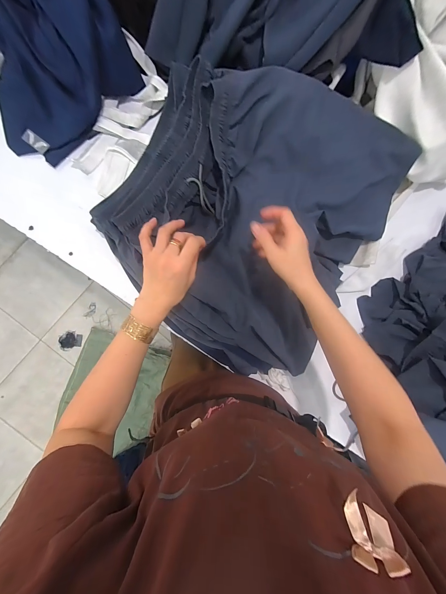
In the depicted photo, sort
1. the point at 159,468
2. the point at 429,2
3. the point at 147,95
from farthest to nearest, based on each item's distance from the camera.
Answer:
the point at 147,95
the point at 429,2
the point at 159,468

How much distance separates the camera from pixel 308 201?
0.463m

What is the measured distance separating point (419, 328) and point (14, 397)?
5.318 feet

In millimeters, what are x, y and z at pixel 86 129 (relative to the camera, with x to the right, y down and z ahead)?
(-287, -353, 477)

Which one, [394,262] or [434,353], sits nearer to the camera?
[434,353]

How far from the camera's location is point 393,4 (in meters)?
0.382

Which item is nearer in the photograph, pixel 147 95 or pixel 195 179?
pixel 195 179

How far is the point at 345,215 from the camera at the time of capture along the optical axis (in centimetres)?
47.4

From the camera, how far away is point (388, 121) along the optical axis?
1.495 ft

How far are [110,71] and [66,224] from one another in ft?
1.030

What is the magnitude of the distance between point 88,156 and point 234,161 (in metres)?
0.323

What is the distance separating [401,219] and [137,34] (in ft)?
2.250

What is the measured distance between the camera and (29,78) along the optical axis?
0.438 m

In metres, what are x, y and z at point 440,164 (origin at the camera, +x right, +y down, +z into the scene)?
(0.454, -0.277, 0.473)

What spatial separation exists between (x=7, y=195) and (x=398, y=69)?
78.7cm

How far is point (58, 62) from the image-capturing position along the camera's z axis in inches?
16.87

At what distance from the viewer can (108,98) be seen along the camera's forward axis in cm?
49.0

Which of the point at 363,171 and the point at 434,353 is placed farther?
the point at 363,171

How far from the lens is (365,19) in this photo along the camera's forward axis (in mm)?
400

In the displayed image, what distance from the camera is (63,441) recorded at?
277mm

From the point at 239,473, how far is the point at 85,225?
537 millimetres

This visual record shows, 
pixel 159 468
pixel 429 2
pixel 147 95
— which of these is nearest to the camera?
pixel 159 468

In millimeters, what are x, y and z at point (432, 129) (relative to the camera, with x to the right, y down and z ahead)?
(401, -321, 435)
